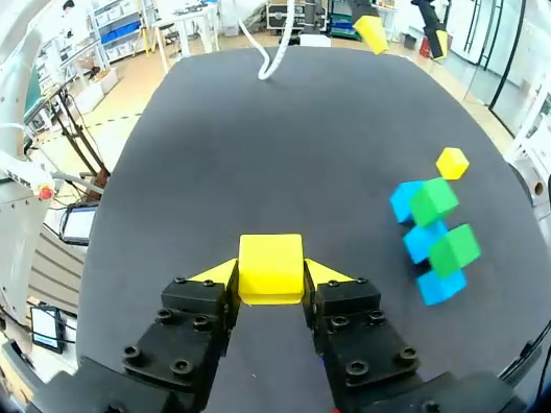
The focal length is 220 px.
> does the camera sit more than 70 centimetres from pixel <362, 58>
no
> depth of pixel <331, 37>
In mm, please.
Around 2837 millimetres.
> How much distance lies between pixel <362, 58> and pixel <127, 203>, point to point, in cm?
Best guess: 56.7 centimetres.
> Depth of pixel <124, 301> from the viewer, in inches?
Around 6.1 inches.
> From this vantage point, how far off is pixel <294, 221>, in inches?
It's roughly 7.9 inches from the lens.
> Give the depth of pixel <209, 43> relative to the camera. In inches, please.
75.8 inches from the camera.
